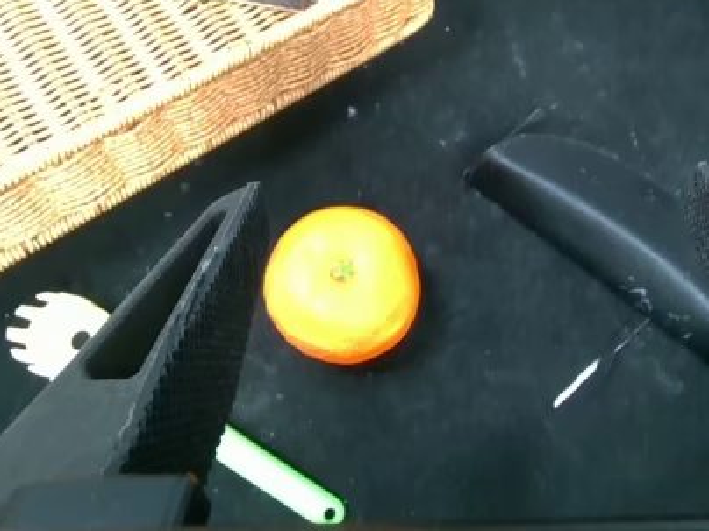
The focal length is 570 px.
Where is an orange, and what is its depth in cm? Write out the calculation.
Pixel: (343, 269)
Edge pixels: (342, 207), (342, 363)
Size in pixels = 363 − 207 = 156 px
Physical size ≈ 7.2 cm
Distance = focal length × physical size ÷ size in pixels = 570 × 7.2 ÷ 156 = 26.3 cm
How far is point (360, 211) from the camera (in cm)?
27.2
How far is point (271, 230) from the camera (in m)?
0.308
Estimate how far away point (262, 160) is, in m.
0.320
